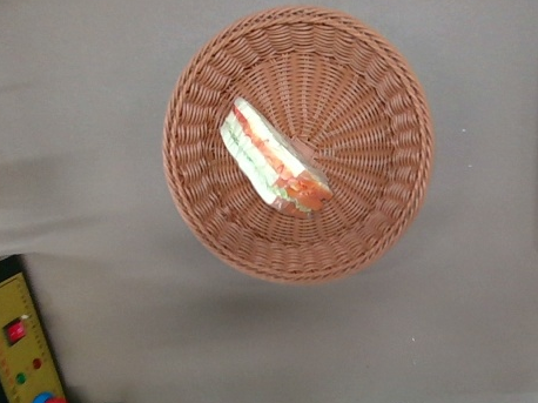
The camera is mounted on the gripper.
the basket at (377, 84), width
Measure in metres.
0.293 m
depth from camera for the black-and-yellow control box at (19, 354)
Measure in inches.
21.9 in
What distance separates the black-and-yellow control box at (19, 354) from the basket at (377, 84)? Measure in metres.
0.534 m
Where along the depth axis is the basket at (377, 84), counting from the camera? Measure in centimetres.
50.3 cm
